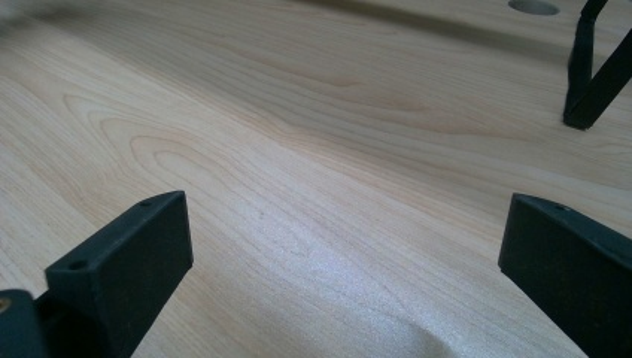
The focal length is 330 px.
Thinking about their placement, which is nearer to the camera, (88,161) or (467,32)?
(88,161)

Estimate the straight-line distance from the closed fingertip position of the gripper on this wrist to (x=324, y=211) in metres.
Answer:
0.02

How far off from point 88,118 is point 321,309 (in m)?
0.11

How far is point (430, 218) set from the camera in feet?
0.30

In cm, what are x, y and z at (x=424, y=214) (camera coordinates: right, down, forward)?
(3.1, 1.0, 9.1)

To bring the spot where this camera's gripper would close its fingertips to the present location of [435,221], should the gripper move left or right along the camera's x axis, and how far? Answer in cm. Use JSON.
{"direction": "right", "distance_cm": 2.5}

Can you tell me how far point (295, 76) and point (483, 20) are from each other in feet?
0.44

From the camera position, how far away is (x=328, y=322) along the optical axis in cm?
7.0

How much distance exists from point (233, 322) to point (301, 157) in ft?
0.18

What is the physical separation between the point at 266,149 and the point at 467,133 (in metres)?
0.07

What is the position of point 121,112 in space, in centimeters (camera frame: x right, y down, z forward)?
(-7.3, -2.5, 12.1)

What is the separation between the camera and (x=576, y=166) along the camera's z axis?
0.352 ft

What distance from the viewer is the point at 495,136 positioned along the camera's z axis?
11.7cm

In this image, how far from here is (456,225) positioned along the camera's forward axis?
0.292ft

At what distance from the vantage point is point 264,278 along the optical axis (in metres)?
0.08

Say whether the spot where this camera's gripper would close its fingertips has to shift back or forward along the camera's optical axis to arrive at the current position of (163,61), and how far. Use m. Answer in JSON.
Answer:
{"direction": "forward", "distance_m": 0.037}

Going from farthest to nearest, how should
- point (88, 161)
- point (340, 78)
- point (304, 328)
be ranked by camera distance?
point (340, 78)
point (88, 161)
point (304, 328)

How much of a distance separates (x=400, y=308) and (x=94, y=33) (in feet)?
0.65

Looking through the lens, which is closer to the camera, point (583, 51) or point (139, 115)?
point (139, 115)

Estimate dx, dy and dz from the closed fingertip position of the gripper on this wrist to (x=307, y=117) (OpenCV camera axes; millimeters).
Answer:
(-12, -30, 10)

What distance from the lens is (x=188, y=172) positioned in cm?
10.0

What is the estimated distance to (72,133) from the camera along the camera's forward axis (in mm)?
112

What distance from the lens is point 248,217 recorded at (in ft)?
0.29

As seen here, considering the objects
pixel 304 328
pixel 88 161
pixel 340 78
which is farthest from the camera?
pixel 340 78

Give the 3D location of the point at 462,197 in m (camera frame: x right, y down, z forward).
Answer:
(0.044, 0.006, 0.096)

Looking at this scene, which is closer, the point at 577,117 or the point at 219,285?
the point at 219,285

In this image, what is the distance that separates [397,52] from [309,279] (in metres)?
0.13
